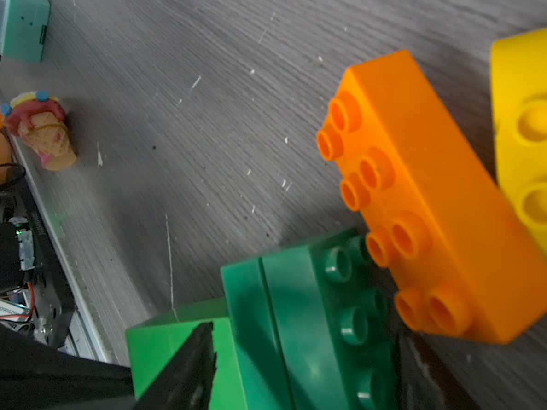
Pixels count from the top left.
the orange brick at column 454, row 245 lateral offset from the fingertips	right: 0.03 m
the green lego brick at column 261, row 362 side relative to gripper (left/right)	left
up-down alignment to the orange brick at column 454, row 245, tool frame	up: 0.04 m
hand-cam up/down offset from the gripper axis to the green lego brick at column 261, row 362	down: 0.01 m
